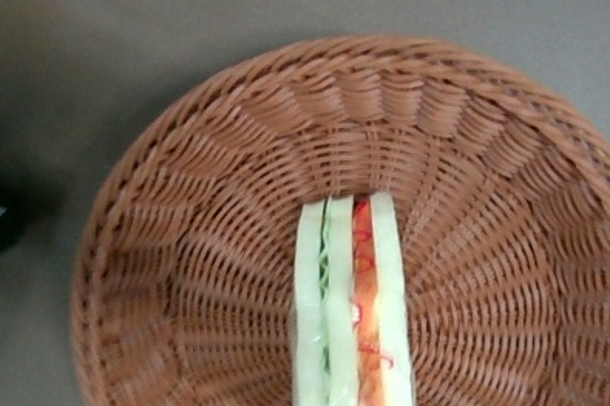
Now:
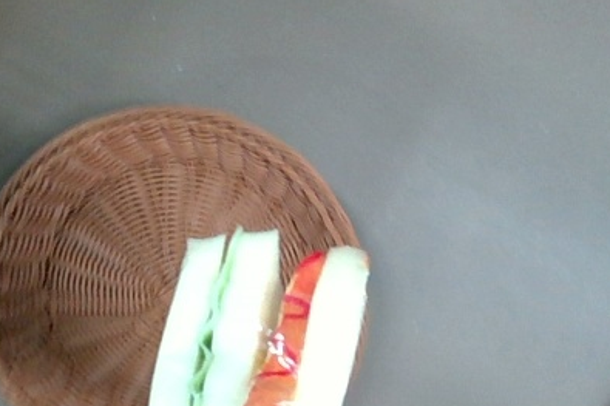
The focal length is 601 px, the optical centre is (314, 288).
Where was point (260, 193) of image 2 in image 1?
[478, 162]
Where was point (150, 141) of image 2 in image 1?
[313, 94]
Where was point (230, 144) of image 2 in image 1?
[447, 88]
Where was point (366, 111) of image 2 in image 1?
out of view
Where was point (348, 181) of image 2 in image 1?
out of view
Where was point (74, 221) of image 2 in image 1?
[203, 221]
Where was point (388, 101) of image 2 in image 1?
out of view
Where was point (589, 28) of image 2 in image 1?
out of view
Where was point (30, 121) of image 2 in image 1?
[128, 76]
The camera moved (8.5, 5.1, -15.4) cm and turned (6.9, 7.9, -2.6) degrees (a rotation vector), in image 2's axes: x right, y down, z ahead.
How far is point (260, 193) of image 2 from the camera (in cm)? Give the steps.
In image 1: (478, 162)
Lens distortion: small
Corrected for the turn = (478, 162) rotated by (-6.9, -7.9, 2.6) degrees = (393, 244)
Shift in x = 393 - 260 = 133 px
Pixels from centre = 393 - 314 = 79 px
Depth = (focal length * move right - pixels from centre * move ahead) / shift = (601 * 8.5 - 79 * (-15.4)) / 133 = (5108.5 - (-1216.6)) / 133 = 6325.1 / 133 = 47.6 cm
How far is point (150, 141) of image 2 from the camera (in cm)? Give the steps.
In image 1: (313, 94)
Lens distortion: small
Corrected for the turn = (313, 94) rotated by (-6.9, -7.9, 2.6) degrees = (238, 168)
Shift in x = 238 - 150 = 88 px
Pixels from centre = 238 - 314 = -76 px
Depth = (focal length * move right - pixels from centre * move ahead) / shift = (601 * 8.5 - (-76) * (-15.4)) / 88 = (5108.5 - 1170.4) / 88 = 3938.1 / 88 = 44.8 cm
